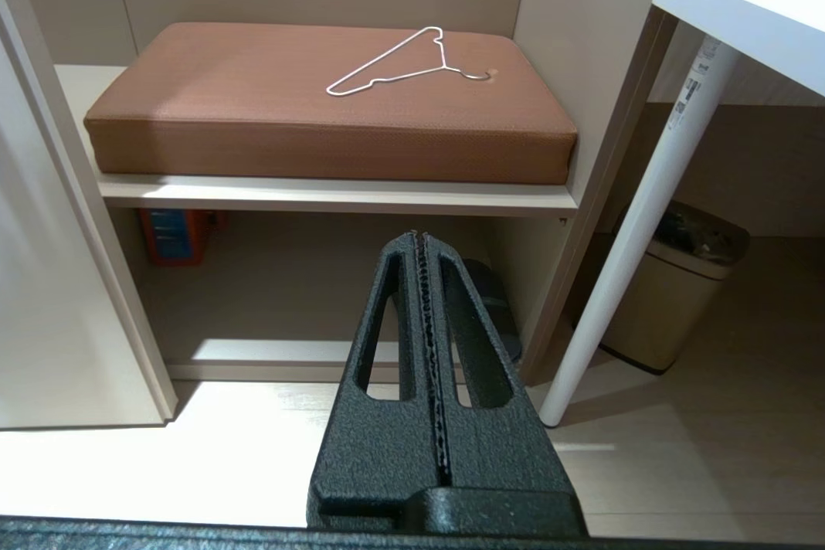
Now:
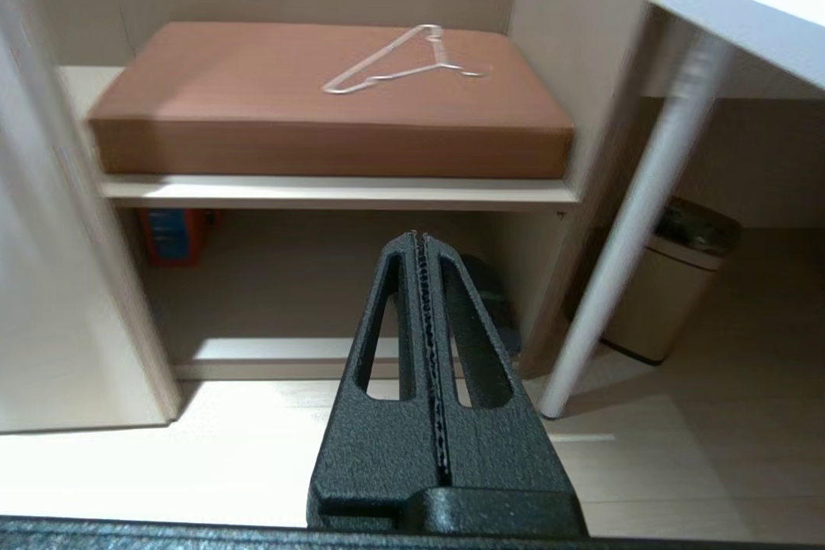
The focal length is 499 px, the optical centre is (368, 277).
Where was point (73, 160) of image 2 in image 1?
[69, 160]
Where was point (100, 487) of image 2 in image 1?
[96, 486]
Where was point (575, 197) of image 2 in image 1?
[578, 203]
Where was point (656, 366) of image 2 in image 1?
[659, 375]
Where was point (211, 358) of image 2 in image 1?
[209, 359]
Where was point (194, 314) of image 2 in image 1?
[193, 314]
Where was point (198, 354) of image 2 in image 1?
[197, 355]
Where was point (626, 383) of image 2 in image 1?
[629, 392]
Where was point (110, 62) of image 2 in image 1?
[113, 62]
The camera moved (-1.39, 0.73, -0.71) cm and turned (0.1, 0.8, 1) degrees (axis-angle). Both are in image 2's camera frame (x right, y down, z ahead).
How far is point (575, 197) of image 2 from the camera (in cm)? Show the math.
Same point in image 1: (578, 203)
Lens distortion: small
Corrected for the turn = (578, 203) rotated by (-0.1, -0.8, -1) degrees = (568, 201)
Disparity in x = 568 - 575 = -7 px, too small to triangulate
Estimated depth ≈ 73.1 cm
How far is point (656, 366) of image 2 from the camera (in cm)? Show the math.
Same point in image 1: (659, 375)
Lens distortion: small
Corrected for the turn = (659, 375) rotated by (-0.1, -0.8, -1) degrees = (651, 370)
Disparity in x = 651 - 656 = -5 px, too small to triangulate
Estimated depth ≈ 105.3 cm
